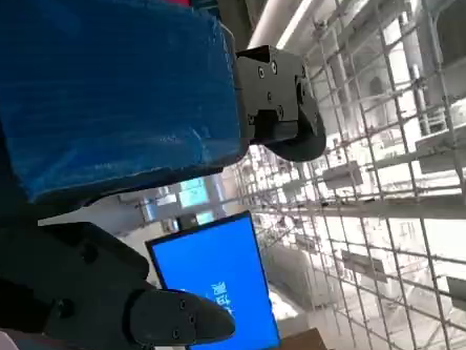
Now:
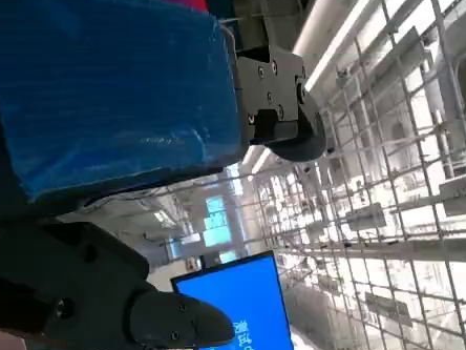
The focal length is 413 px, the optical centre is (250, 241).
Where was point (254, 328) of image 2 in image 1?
[233, 290]
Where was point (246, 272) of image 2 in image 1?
[223, 234]
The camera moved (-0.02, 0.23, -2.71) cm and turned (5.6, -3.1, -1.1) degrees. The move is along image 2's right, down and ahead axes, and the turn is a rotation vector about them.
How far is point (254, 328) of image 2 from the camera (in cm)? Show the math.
Match in image 1: (233, 290)
Lens distortion: small
Corrected for the turn = (233, 290) rotated by (-5.6, 3.1, 1.1) degrees = (254, 331)
Parallax in y = 331 - 328 = 3 px, too small to triangulate
Depth by eye ≈ 157.8 cm
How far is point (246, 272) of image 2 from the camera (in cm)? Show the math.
Match in image 1: (223, 234)
Lens distortion: small
Corrected for the turn = (223, 234) rotated by (-5.6, 3.1, 1.1) degrees = (245, 274)
Parallax in y = 274 - 272 = 2 px, too small to triangulate
Depth by eye ≈ 154.8 cm
